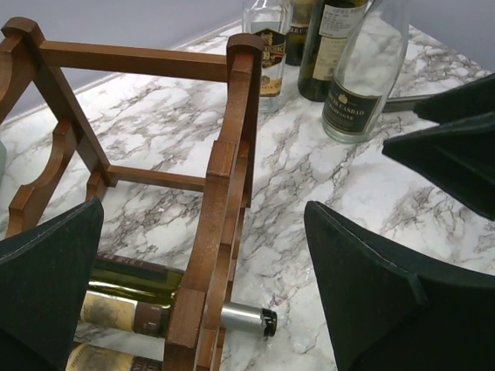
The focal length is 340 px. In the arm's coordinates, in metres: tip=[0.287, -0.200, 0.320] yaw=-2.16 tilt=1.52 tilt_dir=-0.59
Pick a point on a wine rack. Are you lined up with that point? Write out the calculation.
Wine rack: pixel (28, 58)
Going straight down, the gripper lands at: (210, 259)
Offset right in the picture ≈ -0.169 m
Offset up in the picture ≈ 0.193 m
Picture right, in the arm's axes = (cos(yaw), sin(yaw)) = (cos(-2.16), sin(-2.16)) = (-0.556, -0.831)
Picture up, in the arm's axes = (-sin(yaw), cos(yaw)) = (0.831, -0.556)
Move = offset right * picture right + offset up * picture up = -0.169 * (-0.556, -0.831) + 0.193 * (0.831, -0.556) = (0.254, 0.033) m
Goal = tip + move = (0.287, -0.200) + (0.254, 0.033) = (0.541, -0.167) m
Length of the move = sqrt(0.254^2 + 0.033^2) = 0.256 m
Lined up (within 0.02 m)? 0.256 >= 0.02, so no
